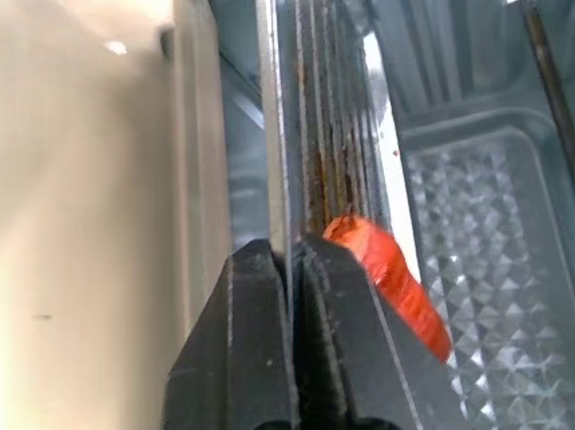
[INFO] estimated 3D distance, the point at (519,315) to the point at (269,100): 26.9 centimeters
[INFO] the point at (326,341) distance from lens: 6.6 centimeters
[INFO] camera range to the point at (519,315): 31.4 centimeters
